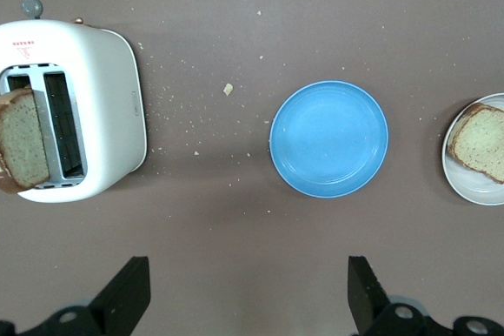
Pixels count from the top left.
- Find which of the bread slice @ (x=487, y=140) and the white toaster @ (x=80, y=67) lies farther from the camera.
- The bread slice
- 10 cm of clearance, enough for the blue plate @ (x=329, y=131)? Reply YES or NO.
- NO
